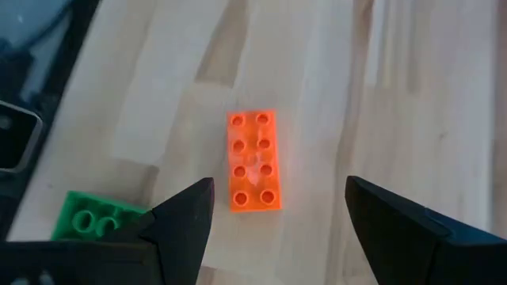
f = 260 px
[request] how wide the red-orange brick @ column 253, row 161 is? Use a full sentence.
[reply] The real-world width of the red-orange brick @ column 253, row 161 is close to 32 millimetres.
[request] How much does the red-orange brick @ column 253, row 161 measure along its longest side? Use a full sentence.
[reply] The length of the red-orange brick @ column 253, row 161 is about 62 millimetres.
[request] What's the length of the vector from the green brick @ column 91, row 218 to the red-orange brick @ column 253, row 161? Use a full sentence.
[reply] The distance separating the green brick @ column 91, row 218 and the red-orange brick @ column 253, row 161 is roughly 107 millimetres.
